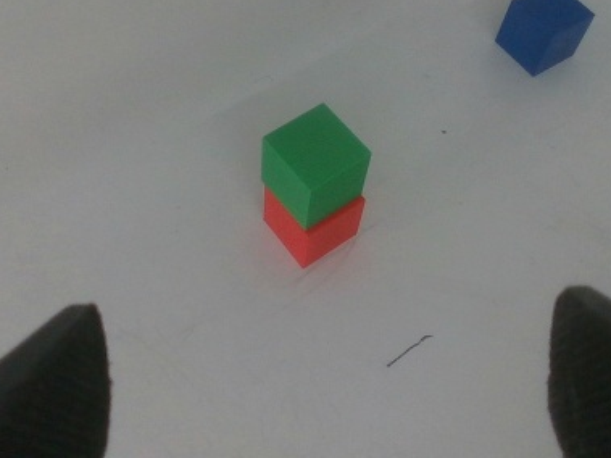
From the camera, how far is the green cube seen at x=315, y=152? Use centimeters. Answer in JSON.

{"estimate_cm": 45.2}

